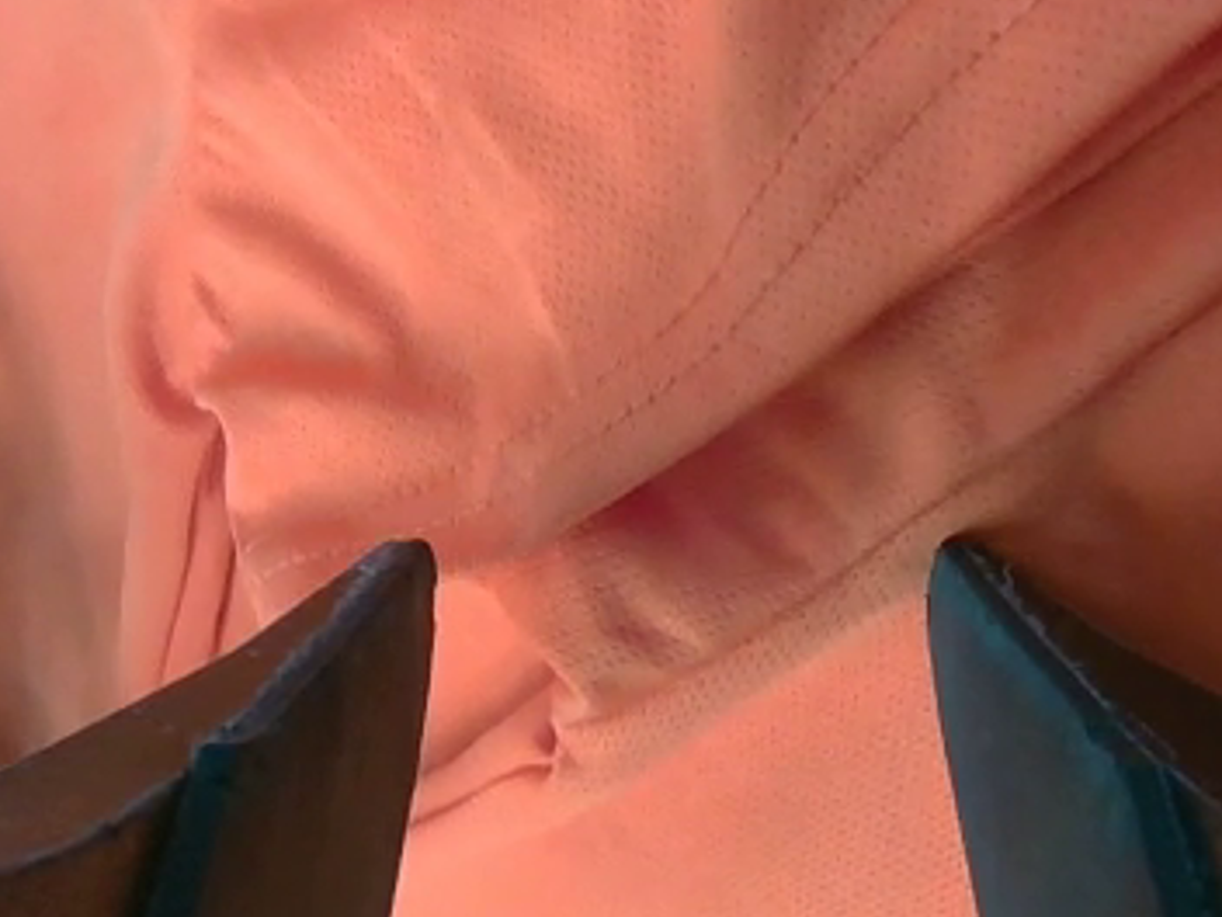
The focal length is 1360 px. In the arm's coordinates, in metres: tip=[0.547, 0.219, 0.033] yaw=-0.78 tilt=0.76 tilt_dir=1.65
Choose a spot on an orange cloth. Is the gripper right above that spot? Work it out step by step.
Orange cloth: at (668, 78)
Where the gripper would land: (685, 562)
Error right in the picture ≈ -0.003 m
Error up in the picture ≈ 0.052 m
Picture right, in the arm's axes = (cos(yaw), sin(yaw)) = (cos(-0.78), sin(-0.78)) = (0.711, -0.703)
Picture up, in the arm's axes = (-sin(yaw), cos(yaw)) = (0.703, 0.711)
Move = error right * picture right + error up * picture up = -0.003 * (0.711, -0.703) + 0.052 * (0.703, 0.711) = (0.034, 0.039) m
New position = tip + move = (0.547, 0.219) + (0.034, 0.039) = (0.581, 0.258) m
Distance to move = sqrt(0.034^2 + 0.039^2) = 0.052 m
Lined up (within 0.02 m)? 0.052 >= 0.02, so no
